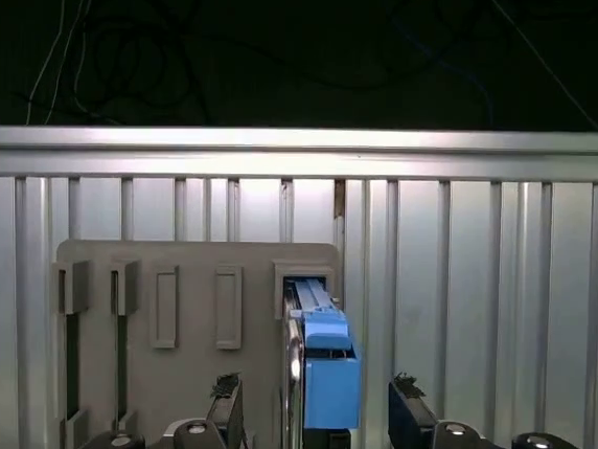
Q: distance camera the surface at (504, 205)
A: Somewhere near 0.318 metres.
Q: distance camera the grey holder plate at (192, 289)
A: Somewhere near 0.298 metres.
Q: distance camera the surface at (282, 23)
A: Somewhere near 1.095 metres.
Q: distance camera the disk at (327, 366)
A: Somewhere near 0.154 metres.
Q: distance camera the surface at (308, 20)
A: Somewhere near 1.097 metres.
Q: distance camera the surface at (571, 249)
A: Somewhere near 0.321 metres.
